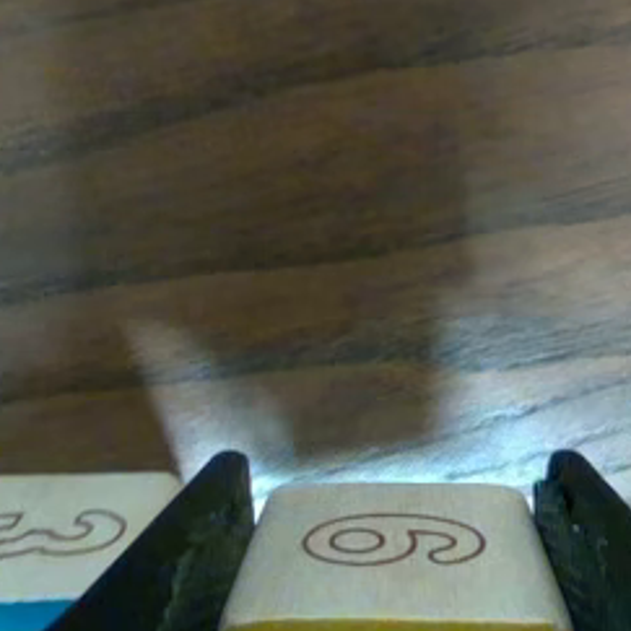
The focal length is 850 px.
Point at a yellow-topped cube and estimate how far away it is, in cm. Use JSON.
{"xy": [395, 577], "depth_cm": 7.2}
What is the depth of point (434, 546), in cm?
7.8
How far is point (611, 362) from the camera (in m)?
0.125
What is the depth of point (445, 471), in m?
0.125
